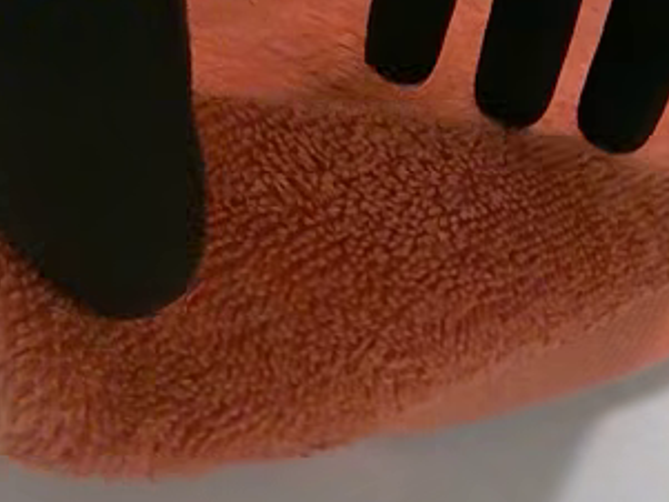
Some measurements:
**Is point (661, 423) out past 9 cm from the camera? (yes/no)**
yes

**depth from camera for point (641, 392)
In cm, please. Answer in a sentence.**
By my estimate, point (641, 392) is 18.3 cm from the camera.

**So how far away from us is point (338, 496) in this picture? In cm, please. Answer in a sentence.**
The distance from the camera to point (338, 496) is 14.0 cm.

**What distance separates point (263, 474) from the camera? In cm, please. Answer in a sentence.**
The scene depth at point (263, 474) is 13.8 cm.

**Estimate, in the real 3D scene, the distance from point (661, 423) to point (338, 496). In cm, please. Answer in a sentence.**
In the real scene, point (661, 423) and point (338, 496) are separated by 7.8 cm, point to point.

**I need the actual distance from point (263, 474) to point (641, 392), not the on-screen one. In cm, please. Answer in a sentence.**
The actual distance between point (263, 474) and point (641, 392) is close to 8.9 cm.

